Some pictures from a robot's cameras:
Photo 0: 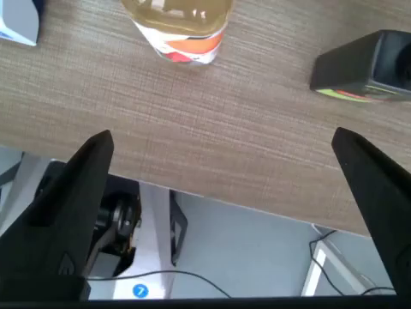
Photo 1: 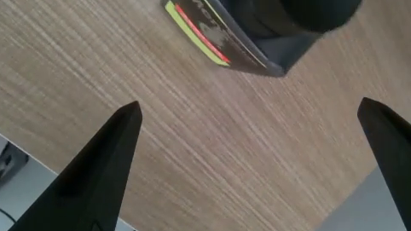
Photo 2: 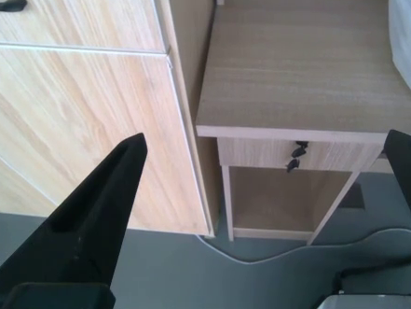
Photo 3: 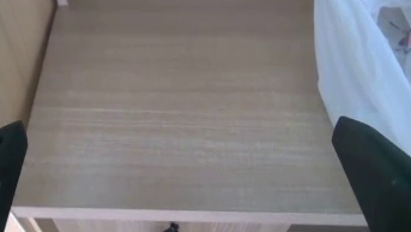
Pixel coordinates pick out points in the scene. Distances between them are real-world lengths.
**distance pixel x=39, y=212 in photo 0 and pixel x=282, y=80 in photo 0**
Approx. 24.4 centimetres

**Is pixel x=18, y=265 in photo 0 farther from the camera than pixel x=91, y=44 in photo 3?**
No

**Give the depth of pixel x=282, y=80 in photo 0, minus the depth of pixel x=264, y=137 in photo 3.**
-20.2 centimetres

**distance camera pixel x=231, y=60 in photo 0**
Approx. 26.7 centimetres

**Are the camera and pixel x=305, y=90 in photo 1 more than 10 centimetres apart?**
Yes

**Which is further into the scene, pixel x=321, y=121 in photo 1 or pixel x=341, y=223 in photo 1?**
Pixel x=341, y=223 in photo 1

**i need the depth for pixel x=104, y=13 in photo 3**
Approx. 57.2 centimetres

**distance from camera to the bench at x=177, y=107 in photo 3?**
Approx. 48.3 centimetres

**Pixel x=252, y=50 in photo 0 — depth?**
Approx. 26.6 centimetres

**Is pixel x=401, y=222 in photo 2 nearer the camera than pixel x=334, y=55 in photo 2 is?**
No

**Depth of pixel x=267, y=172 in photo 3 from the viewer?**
Approx. 44.3 centimetres

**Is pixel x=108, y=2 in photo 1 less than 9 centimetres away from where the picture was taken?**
No

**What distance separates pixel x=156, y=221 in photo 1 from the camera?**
Approx. 21.1 centimetres

